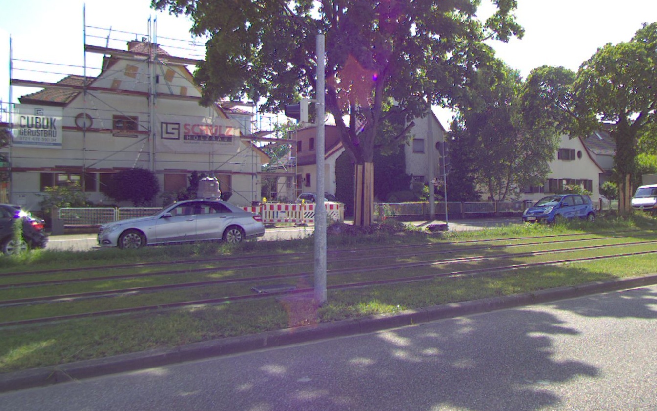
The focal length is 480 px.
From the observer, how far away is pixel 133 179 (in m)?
24.1

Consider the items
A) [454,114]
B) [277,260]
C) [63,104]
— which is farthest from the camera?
[454,114]

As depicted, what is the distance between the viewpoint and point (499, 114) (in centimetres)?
3054

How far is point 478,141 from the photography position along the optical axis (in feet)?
123

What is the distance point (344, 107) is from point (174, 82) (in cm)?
1184

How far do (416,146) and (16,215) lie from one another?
28255 mm

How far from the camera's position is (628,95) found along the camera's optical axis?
22.2m

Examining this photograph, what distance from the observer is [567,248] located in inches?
498

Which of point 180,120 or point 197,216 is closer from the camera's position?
point 197,216

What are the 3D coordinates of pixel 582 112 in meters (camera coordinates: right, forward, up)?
(13.78, 25.39, 4.87)

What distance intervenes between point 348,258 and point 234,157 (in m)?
19.5

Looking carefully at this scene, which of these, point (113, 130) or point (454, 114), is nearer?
point (113, 130)

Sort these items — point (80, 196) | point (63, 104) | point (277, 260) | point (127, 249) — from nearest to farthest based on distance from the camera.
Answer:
point (277, 260) < point (127, 249) < point (80, 196) < point (63, 104)

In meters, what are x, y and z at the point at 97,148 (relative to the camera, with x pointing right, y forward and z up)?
(-12.08, 25.60, 2.87)

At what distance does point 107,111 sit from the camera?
2575 centimetres

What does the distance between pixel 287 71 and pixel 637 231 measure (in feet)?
44.5

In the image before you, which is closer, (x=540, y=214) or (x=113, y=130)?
(x=540, y=214)

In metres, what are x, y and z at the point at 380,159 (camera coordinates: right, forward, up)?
(3.68, 33.79, 3.16)

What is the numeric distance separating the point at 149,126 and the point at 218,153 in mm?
4028

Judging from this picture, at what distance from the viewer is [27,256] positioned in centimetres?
1104

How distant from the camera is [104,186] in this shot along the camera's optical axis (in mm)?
24347

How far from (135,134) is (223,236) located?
15.4 metres

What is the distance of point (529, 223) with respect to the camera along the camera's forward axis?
65.1ft
